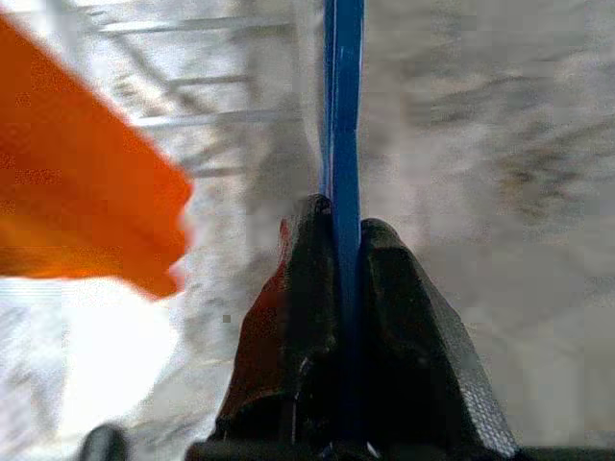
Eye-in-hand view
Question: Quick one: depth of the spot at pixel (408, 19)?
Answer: ~0.94 m

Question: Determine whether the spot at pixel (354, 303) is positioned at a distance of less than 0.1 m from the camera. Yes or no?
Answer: yes

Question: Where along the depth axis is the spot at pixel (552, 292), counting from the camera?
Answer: ~0.76 m

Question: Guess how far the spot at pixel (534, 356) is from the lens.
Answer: ~0.73 m

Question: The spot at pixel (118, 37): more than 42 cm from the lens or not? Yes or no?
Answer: yes

